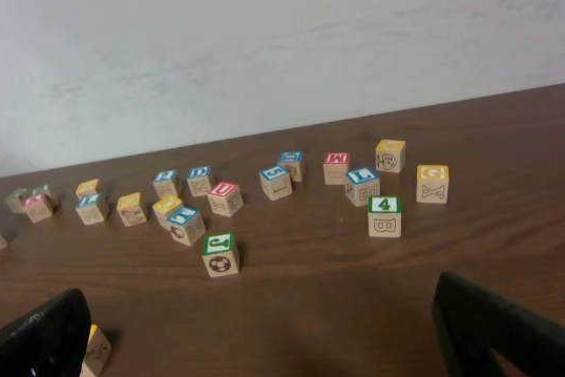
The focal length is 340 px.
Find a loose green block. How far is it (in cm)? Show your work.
Pixel: (220, 254)
Edge pixels: (217, 234), (223, 276)
Size in the image = √((223 - 217)² + (276 - 234)²) = 42 px
True size ≈ 4.2 cm
Depth = focal length · true size / size in the image = 340 · 4.2 / 42 = 34.0 cm
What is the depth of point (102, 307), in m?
0.34
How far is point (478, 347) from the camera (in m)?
0.08
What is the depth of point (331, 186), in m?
0.43
